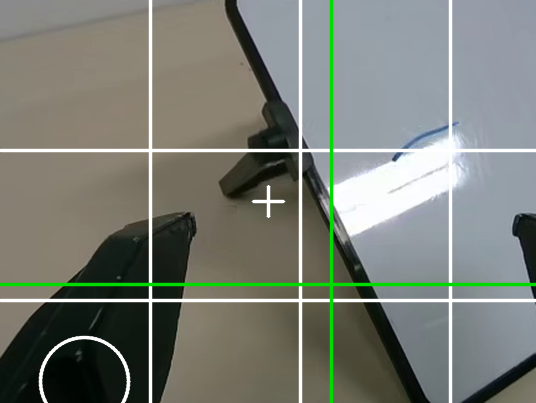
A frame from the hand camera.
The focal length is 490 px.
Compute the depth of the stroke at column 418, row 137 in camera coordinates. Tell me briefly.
Looks like 8.1in.
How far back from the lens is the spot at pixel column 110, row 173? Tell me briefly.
I'd say 11.6in.
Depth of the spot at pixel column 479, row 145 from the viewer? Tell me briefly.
8.3in, roughly.
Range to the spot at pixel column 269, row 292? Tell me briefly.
9.0in, roughly.
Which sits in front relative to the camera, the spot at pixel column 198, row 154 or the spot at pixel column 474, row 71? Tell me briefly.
The spot at pixel column 474, row 71 is closer.
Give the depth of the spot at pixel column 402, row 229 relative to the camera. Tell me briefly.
Approximately 7.6in.
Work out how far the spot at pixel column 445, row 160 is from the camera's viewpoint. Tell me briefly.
It's 8.1in away.
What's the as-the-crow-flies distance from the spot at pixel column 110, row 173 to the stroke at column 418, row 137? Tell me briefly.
I get 7.1in.
